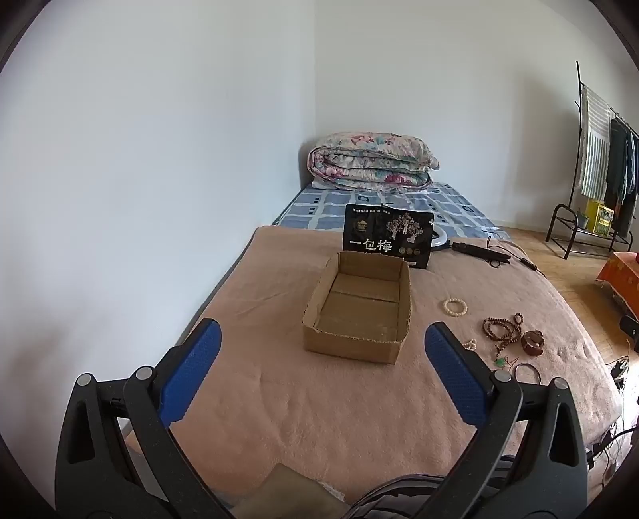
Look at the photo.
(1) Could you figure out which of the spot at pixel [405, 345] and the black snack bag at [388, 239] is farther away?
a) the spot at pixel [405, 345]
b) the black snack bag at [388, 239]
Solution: b
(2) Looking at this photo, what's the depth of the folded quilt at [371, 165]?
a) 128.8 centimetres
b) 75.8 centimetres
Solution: a
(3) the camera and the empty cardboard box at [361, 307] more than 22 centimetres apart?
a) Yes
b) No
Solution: a
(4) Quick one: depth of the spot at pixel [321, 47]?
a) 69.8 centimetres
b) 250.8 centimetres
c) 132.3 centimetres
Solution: c
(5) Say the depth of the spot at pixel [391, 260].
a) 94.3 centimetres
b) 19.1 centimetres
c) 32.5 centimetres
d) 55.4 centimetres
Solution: d
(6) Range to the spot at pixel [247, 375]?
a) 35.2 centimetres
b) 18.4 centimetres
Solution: a
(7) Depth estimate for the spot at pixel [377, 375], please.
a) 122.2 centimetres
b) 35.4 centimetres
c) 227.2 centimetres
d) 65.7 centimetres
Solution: b
